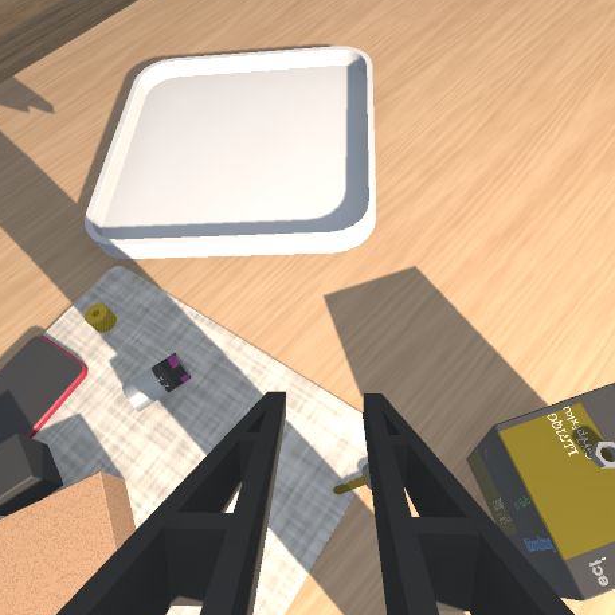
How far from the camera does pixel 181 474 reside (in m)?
0.37

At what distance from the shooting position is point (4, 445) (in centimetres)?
35.9

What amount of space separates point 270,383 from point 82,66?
0.57 m

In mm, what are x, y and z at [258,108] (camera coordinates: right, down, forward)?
(-60, -247, 582)

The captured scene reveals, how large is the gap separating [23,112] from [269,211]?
0.40 metres

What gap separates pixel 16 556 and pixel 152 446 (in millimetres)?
110

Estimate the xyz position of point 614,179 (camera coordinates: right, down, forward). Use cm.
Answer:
(31.4, -13.1, 46.2)

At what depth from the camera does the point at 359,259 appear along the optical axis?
1.488ft

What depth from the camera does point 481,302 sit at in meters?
0.41

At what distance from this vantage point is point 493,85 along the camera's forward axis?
0.56 m

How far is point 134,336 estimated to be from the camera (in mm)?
440

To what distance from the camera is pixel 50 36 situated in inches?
82.90

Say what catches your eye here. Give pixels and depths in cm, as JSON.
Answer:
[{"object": "gear", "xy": [101, 317], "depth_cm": 43.2}, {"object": "tray", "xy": [241, 157], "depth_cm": 54.2}, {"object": "nut", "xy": [612, 450], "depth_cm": 24.7}, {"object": "box", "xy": [586, 501], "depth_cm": 24.0}, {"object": "cube", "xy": [14, 476], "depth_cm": 34.6}, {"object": "battery", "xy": [156, 382], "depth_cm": 38.6}]

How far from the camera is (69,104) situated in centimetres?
63.9

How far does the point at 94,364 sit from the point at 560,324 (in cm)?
41.7
